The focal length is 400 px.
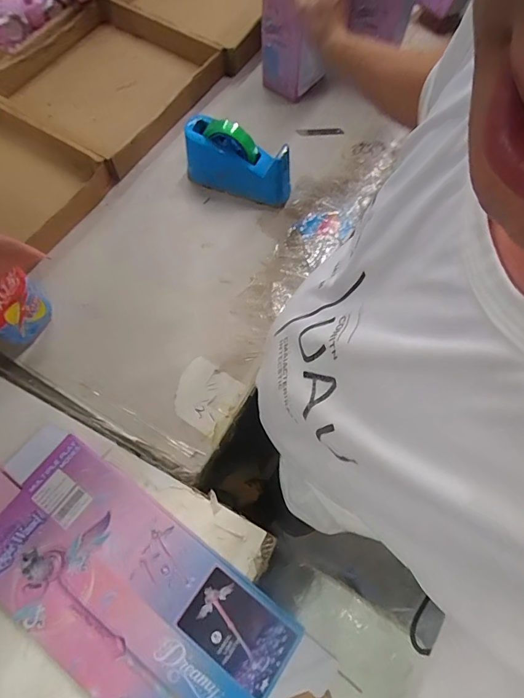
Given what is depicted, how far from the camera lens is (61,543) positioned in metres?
0.534

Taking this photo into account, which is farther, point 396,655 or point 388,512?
point 396,655

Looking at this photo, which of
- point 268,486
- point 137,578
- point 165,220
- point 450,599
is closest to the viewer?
point 450,599

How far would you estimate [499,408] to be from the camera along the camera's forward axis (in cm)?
16.8

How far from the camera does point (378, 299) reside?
0.269 meters

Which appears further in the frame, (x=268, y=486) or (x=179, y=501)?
(x=268, y=486)

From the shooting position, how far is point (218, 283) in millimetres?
715

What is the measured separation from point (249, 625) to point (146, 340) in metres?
0.438

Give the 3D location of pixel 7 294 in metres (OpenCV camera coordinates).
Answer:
(-0.358, -0.078, 0.562)

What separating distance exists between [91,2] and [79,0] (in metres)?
0.033

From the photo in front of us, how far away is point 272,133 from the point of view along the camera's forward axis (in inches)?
33.55

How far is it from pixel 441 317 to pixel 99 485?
52.9 centimetres

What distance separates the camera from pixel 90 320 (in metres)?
0.675

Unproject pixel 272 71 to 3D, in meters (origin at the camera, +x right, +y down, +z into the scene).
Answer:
(0.022, -0.595, 0.856)

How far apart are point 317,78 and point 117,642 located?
1.079 meters

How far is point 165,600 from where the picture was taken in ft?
1.673

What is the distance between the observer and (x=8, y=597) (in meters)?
0.510

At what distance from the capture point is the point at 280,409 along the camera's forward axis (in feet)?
1.254

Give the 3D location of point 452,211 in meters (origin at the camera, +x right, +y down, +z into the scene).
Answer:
(0.102, -0.074, 0.214)

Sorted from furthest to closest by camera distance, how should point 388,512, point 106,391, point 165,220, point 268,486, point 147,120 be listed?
point 268,486 > point 147,120 > point 165,220 > point 106,391 > point 388,512

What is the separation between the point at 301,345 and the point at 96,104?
2.716 ft

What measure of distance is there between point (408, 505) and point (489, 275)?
0.132 metres

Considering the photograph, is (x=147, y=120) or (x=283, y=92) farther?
(x=147, y=120)
